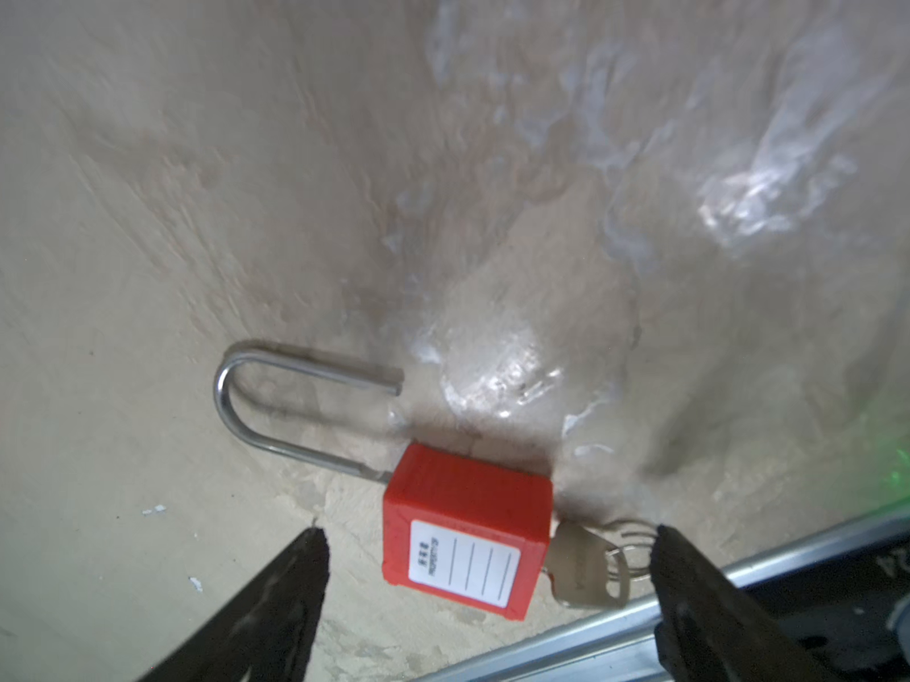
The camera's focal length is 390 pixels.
Break down the path from the hand to the key seen at (x=577, y=557) into its three gripper-frame parts. Measure in m. No need to be exact. 0.03 to the right / 0.02 down / 0.01 forward
What's the straight-line gap from fingertip to the red padlock seen at (x=467, y=512) in m? No need to be exact. Just the number. 0.01
